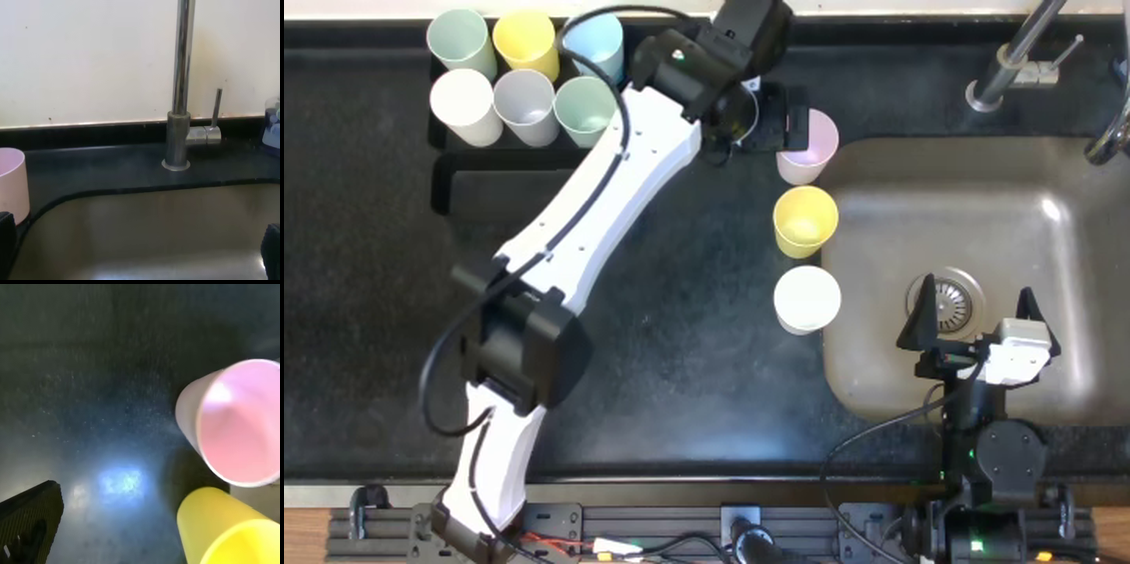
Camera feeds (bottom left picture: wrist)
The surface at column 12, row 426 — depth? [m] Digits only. 0.201
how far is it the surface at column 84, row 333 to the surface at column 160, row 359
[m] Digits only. 0.063
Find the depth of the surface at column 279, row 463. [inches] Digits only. 6.1
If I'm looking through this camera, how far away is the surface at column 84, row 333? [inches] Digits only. 7.9
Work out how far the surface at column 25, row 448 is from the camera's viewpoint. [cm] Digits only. 20.5
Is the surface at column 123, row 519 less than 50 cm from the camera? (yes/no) yes
